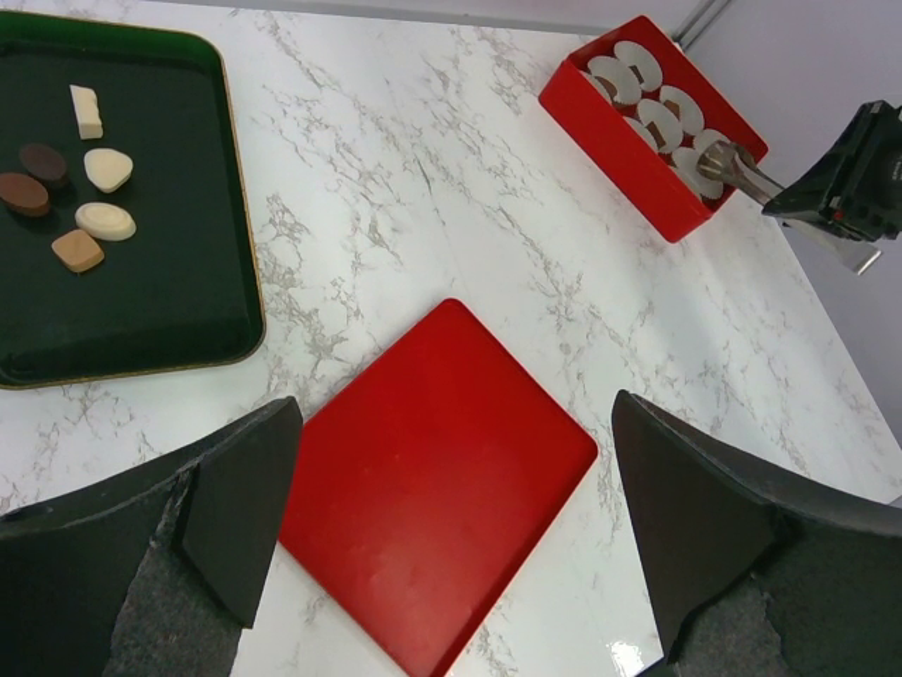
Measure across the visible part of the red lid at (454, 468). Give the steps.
Physical size ≈ 24.4 cm
Endpoints: (330, 594), (537, 386)
Apparent size = √((537 - 330)² + (594 - 386)²) = 293 px
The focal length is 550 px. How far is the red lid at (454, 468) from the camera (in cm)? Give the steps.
Distance = focal length · physical size / apparent size = 550 · 24.4 / 293 = 45.8 cm
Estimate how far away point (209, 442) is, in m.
0.109
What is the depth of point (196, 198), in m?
0.455
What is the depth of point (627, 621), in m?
0.465
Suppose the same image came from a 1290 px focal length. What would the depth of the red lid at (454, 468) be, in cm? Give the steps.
Distance = focal length · physical size / apparent size = 1290 · 24.4 / 293 = 107.4 cm
